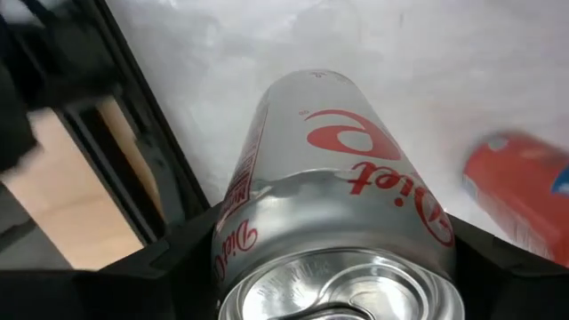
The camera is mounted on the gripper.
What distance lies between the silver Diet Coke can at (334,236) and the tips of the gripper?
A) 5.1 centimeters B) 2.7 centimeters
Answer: A
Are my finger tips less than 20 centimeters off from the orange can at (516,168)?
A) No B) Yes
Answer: B
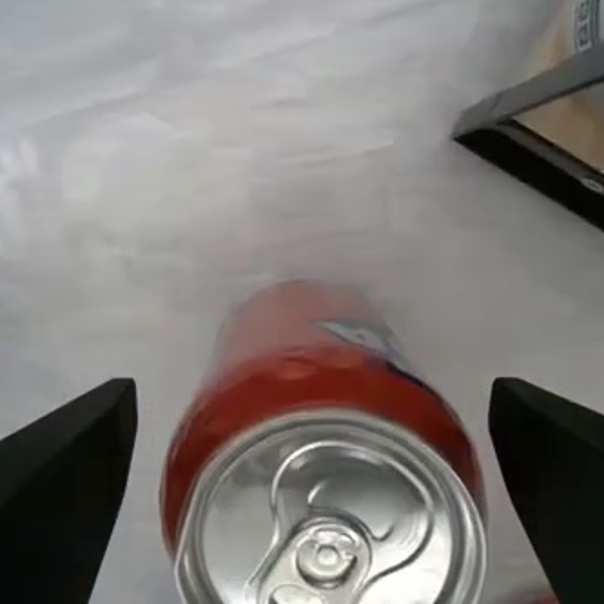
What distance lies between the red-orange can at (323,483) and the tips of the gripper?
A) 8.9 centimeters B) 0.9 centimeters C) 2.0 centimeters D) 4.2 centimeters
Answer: C
